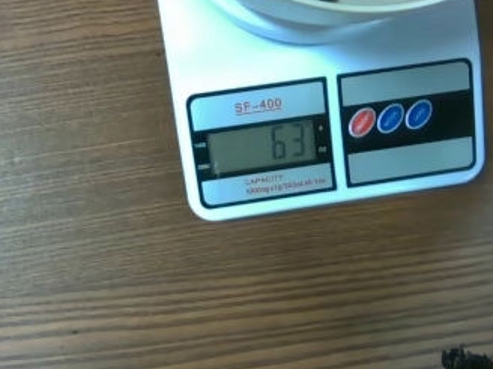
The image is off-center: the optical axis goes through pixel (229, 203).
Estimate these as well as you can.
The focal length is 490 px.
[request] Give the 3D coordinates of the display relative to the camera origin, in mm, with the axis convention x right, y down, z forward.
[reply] (23, -29, 238)
